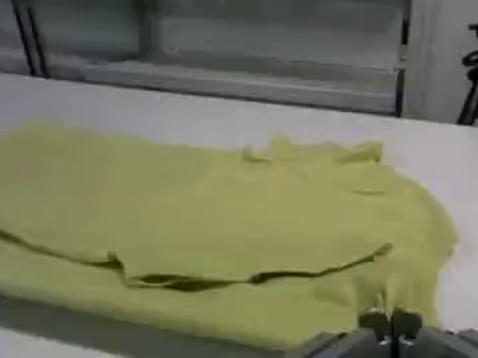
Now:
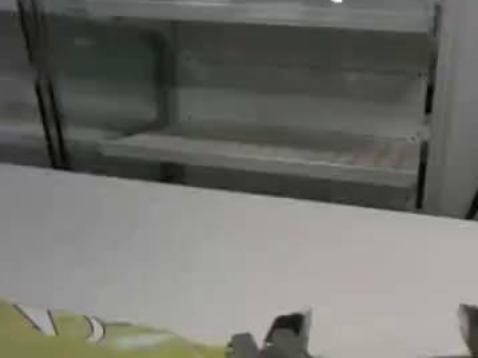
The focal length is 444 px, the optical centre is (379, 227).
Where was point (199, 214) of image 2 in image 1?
[184, 113]
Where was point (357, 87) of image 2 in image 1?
[339, 16]
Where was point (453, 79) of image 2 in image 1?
[436, 10]
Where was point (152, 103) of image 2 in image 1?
[134, 30]
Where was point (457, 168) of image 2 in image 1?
[439, 102]
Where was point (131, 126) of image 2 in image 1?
[113, 54]
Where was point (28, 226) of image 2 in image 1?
[23, 117]
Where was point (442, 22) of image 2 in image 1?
out of view
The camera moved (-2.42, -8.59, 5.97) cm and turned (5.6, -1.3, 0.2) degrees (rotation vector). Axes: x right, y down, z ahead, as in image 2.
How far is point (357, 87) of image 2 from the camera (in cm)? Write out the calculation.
Same point in image 1: (339, 16)
Lens distortion: small
With the camera's turn undone = (339, 16) rotated by (-5.6, 1.3, -0.2) degrees = (350, 67)
Disparity in y = 67 − 87 = -20 px
Pixels from centre = 67 − 227 = -160 px
Depth = (focal length × move down − pixels from centre × move ahead) ÷ disparity = (444 × (-8.59) − (-160) × 5.97) ÷ (-20) = (-3813.96 − (-955.2)) ÷ (-20) = -2858.76 ÷ (-20) = 142.9 cm
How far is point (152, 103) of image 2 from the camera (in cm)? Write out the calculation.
Same point in image 1: (134, 30)
Lens distortion: small
With the camera's turn undone = (134, 30) rotated by (-5.6, 1.3, -0.2) degrees = (155, 83)
Disparity in y = 83 − 103 = -20 px
Pixels from centre = 83 − 227 = -144 px
Depth = (focal length × move down − pixels from centre × move ahead) ÷ disparity = (444 × (-8.59) − (-144) × 5.97) ÷ (-20) = (-3813.96 − (-859.68)) ÷ (-20) = -2954.28 ÷ (-20) = 147.7 cm
